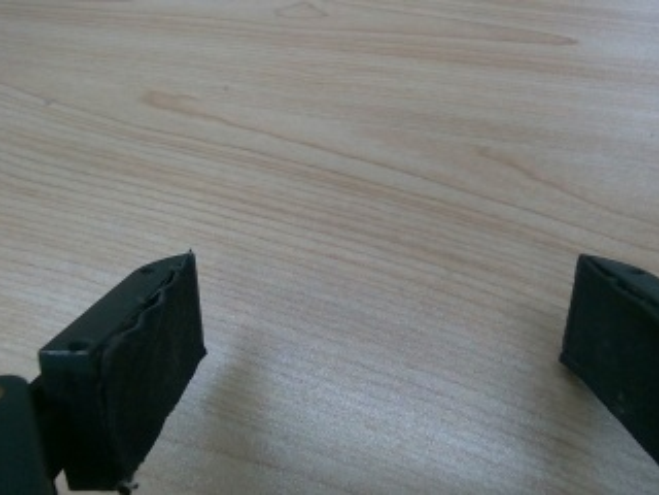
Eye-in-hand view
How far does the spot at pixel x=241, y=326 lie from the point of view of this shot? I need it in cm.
11.4 centimeters

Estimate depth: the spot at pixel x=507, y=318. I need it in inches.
4.2 inches

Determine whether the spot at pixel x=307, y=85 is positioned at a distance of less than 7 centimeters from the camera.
Nope

